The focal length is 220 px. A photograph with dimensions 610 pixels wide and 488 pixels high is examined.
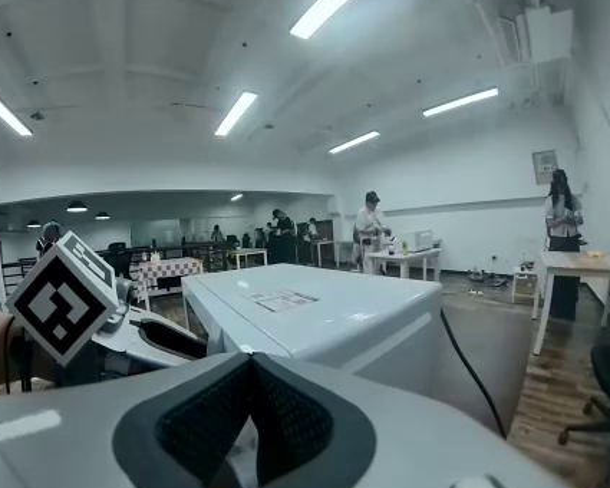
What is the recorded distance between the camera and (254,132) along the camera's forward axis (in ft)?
14.31

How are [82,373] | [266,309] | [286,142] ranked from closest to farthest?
1. [82,373]
2. [266,309]
3. [286,142]

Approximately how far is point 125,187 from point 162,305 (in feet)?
7.54

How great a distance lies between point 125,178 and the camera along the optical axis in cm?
302.8

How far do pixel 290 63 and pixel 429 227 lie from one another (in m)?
4.12

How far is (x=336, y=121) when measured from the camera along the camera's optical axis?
4.35 metres

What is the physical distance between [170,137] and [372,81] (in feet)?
12.38

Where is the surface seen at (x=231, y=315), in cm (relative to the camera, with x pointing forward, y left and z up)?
(22.1, 7.8, -7.9)

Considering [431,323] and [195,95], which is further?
[195,95]

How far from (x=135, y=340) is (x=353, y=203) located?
6.10m

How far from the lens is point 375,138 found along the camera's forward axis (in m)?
4.88

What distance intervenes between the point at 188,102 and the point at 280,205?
341.9cm

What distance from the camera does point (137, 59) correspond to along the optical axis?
6.021 ft

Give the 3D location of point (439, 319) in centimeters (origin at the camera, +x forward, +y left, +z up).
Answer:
(29.9, -20.1, -10.7)

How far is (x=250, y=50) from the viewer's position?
232.6 cm

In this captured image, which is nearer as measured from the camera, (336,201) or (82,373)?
(82,373)

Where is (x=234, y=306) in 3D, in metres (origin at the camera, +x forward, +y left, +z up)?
(0.248, 0.083, -0.077)

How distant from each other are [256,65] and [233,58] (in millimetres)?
357

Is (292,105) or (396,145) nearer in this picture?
(292,105)

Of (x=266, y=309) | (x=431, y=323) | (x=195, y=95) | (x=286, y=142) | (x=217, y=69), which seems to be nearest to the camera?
(x=266, y=309)

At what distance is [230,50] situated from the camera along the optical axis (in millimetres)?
2252

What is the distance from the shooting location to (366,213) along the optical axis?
3.14m

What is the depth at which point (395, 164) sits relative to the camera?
16.231 ft
